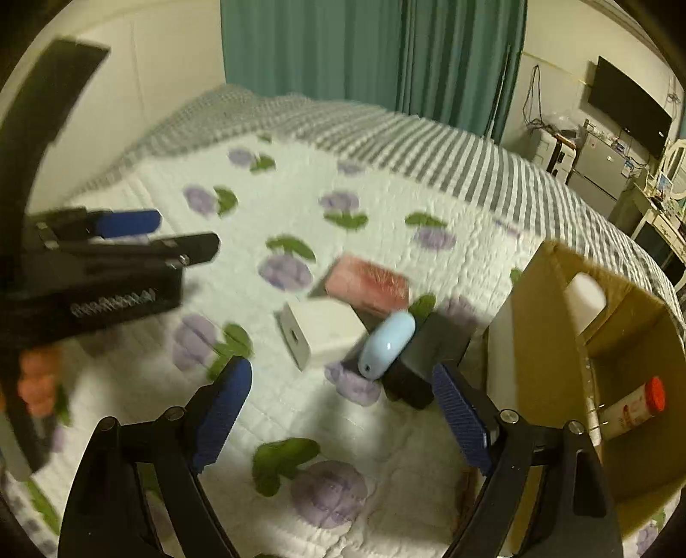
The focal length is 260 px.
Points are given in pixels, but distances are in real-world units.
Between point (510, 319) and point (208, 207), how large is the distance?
0.31 metres

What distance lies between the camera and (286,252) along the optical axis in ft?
0.83

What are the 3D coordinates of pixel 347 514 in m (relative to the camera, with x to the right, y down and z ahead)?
(0.003, 0.137, 0.116)

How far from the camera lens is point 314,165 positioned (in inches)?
13.63

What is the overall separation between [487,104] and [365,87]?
0.97 metres

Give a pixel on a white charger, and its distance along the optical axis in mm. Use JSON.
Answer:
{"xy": [320, 337], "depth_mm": 177}

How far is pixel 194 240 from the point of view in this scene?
0.13 meters

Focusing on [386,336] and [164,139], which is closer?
[386,336]

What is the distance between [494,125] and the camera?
1.50 meters

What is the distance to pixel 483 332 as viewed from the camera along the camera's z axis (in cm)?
21.8

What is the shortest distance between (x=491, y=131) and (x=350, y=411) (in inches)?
88.05

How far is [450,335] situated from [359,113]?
48.7cm

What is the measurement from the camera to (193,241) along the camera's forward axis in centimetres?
12.7

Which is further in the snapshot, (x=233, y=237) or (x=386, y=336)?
(x=233, y=237)

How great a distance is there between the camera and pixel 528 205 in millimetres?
307

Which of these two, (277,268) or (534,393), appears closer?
(534,393)

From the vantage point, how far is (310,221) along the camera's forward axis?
286 mm

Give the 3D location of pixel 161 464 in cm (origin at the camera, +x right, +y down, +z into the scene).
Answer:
(-4.8, 4.6, 4.6)

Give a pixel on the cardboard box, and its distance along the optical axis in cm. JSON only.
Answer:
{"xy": [545, 326], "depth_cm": 10.7}
